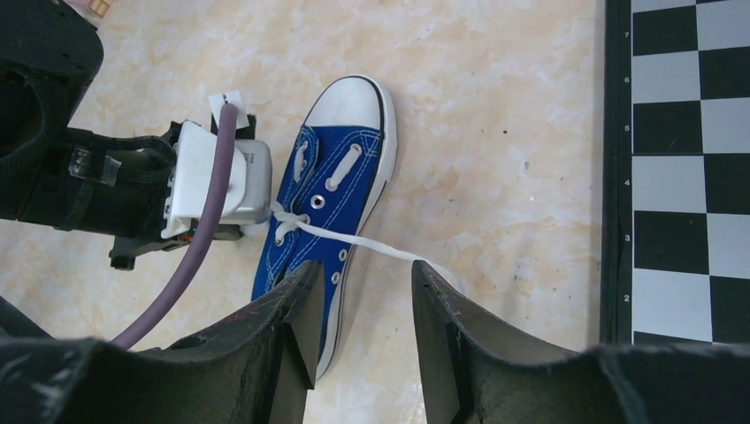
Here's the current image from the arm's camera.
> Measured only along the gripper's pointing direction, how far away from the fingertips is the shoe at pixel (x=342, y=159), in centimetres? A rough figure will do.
12 cm.
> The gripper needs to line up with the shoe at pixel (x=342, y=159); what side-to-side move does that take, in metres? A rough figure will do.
Left 0.02 m.
